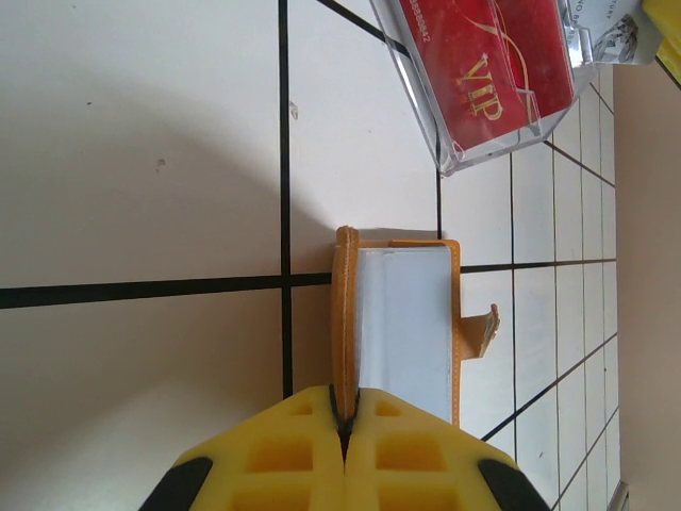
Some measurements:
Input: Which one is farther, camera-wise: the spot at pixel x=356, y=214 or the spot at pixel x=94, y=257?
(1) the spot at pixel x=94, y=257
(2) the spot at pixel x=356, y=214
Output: (2)
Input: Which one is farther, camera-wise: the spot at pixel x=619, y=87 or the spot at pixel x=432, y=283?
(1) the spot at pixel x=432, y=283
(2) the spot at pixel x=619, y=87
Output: (2)
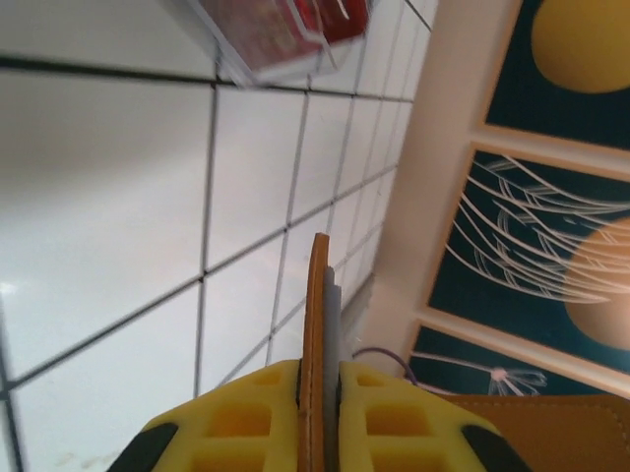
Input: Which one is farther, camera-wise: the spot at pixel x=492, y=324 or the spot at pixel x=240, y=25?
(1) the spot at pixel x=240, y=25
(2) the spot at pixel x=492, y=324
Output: (2)
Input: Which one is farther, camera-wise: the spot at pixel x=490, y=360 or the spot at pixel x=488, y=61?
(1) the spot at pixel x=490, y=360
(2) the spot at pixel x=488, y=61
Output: (1)
